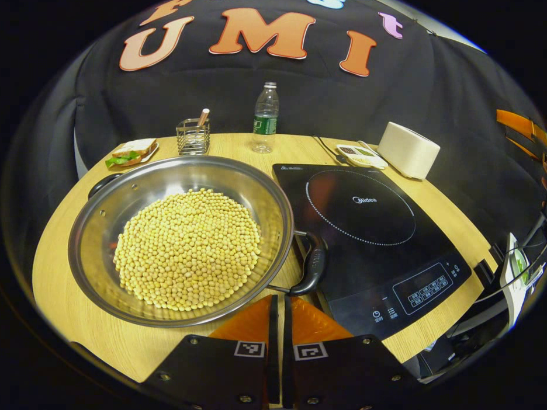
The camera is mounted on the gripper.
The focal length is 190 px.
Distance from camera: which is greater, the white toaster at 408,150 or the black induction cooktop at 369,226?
white toaster
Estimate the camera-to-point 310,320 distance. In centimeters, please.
9.6
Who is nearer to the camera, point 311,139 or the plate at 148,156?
plate at 148,156
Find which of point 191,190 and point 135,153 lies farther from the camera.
point 135,153
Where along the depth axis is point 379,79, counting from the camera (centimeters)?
57.5
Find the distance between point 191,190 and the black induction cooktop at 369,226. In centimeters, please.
28.3
